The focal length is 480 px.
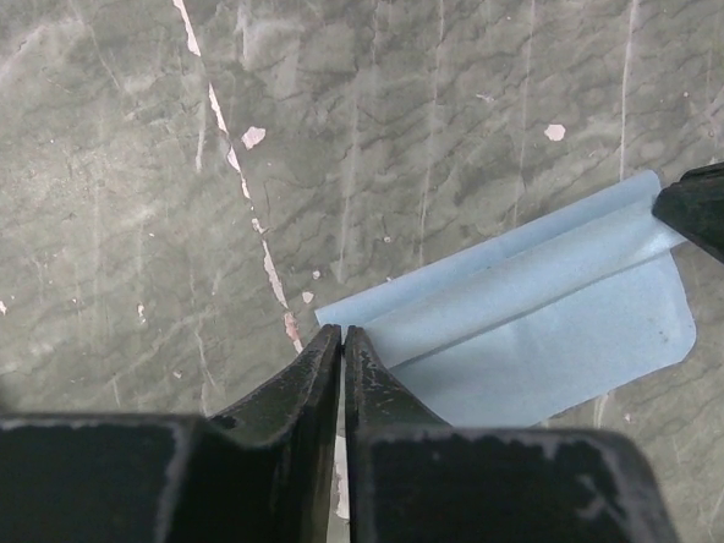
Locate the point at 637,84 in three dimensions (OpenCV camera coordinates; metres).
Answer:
(0.106, -0.072, 0.183)

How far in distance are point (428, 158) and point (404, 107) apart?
21 millimetres

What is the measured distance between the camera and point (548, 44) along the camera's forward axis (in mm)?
180

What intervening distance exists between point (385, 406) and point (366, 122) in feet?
0.39

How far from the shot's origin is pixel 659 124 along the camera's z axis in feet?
0.61

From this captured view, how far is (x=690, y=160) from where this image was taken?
0.611ft

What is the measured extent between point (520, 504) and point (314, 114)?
0.16 m

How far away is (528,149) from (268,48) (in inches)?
4.03

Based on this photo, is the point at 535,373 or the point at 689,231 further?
the point at 535,373

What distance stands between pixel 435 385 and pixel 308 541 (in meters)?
0.10

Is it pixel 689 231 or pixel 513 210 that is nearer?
pixel 689 231

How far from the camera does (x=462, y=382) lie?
0.18m

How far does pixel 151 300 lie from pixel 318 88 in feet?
0.32

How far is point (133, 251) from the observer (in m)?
0.17

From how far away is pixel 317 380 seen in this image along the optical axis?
9.8 centimetres

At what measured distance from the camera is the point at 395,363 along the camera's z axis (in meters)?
0.17

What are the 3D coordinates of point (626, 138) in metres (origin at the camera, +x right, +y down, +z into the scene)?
(0.102, -0.051, 0.184)

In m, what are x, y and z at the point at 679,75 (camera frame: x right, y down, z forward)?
(0.123, -0.076, 0.185)

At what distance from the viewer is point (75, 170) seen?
0.545 feet

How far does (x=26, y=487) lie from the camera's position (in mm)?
30
